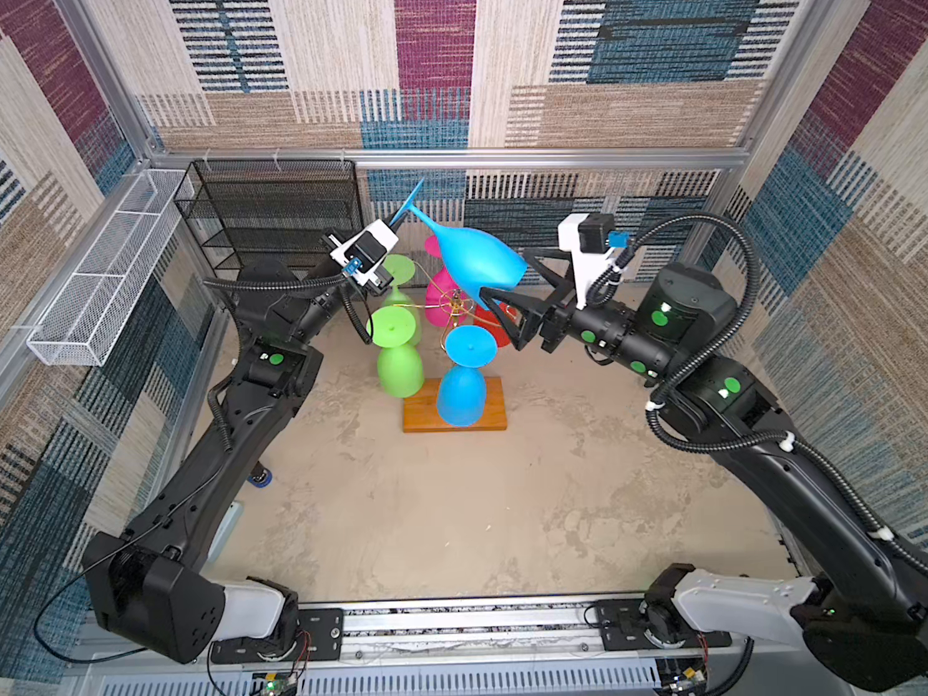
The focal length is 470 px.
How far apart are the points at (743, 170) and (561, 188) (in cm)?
36.3
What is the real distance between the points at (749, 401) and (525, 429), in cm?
56.2
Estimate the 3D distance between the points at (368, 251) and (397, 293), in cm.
27.8
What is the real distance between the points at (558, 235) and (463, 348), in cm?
25.6
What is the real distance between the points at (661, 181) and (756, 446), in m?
0.79
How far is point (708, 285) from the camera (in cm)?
42.0
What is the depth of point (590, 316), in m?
0.49
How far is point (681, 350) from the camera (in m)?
0.44
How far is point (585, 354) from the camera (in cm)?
54.6
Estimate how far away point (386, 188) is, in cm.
104.2
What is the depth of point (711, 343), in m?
0.41
